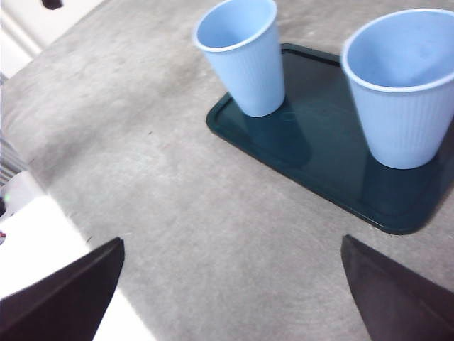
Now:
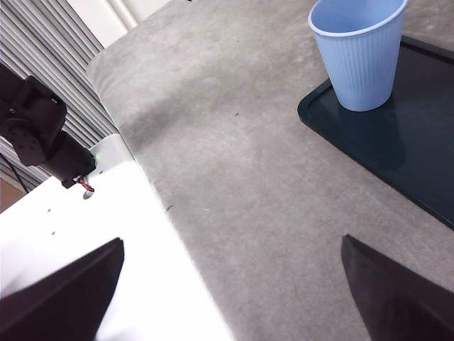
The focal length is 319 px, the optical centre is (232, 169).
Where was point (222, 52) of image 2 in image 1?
[129, 74]
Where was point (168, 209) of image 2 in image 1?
[88, 241]
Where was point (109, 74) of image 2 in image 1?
[12, 109]
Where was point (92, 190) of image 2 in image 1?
[4, 236]
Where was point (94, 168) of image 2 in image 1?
[4, 211]
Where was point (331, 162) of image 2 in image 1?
[241, 166]
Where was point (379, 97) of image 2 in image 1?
[274, 101]
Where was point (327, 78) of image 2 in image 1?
[227, 89]
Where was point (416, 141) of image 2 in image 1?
[309, 136]
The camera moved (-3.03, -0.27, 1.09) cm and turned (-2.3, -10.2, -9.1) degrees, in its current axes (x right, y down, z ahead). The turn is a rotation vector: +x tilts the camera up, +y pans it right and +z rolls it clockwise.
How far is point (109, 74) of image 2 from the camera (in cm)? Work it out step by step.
Match in image 1: (12, 109)
Lens distortion: small
Corrected for the turn = (12, 109) rotated by (2.3, 10.2, 9.1) degrees = (97, 75)
Shift in x = 97 - 109 = -12 px
Pixels from centre = 97 - 232 = -135 px
Depth = (focal length * move right - pixels from centre * move ahead) / shift = (319 * (-3.03) - (-135) * 1.09) / (-12) = (-966.57 - (-147.15)) / (-12) = -819.42 / (-12) = 68.3 cm
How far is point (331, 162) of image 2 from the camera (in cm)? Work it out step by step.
Match in image 1: (241, 166)
Lens distortion: small
Corrected for the turn = (241, 166) rotated by (2.3, 10.2, 9.1) degrees = (300, 159)
Shift in x = 300 - 331 = -31 px
Pixels from centre = 300 - 232 = 68 px
Depth = (focal length * move right - pixels from centre * move ahead) / shift = (319 * (-3.03) - 68 * 1.09) / (-31) = (-966.57 - 74.12) / (-31) = -1040.69 / (-31) = 33.6 cm
